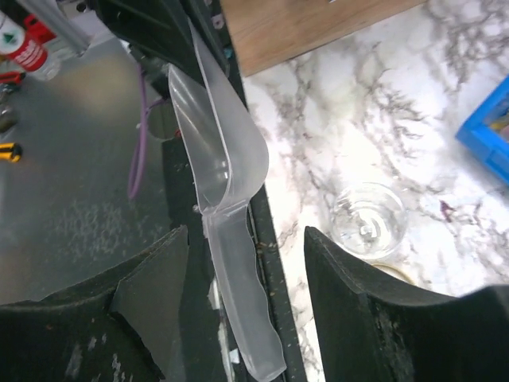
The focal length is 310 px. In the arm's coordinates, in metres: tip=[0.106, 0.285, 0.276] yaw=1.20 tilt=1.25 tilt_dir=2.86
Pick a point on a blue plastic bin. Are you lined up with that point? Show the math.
Blue plastic bin: at (488, 146)
Spot straight below the gripper: (311, 283)
Offset right in the picture ≈ 0.204 m
Offset up in the picture ≈ 0.126 m
Picture right, in the arm's axes = (cos(yaw), sin(yaw)) = (cos(1.20), sin(1.20)) = (0.362, 0.932)
Picture up, in the arm's axes = (-sin(yaw), cos(yaw)) = (-0.932, 0.362)
Move = offset right * picture right + offset up * picture up = 0.204 * (0.362, 0.932) + 0.126 * (-0.932, 0.362) = (-0.044, 0.236) m
Goal = tip + move = (0.106, 0.285) + (-0.044, 0.236) = (0.062, 0.521) m
Length of the move = sqrt((-0.044)^2 + 0.236^2) = 0.240 m
Lined up (within 0.02 m)? 0.240 >= 0.02, so no
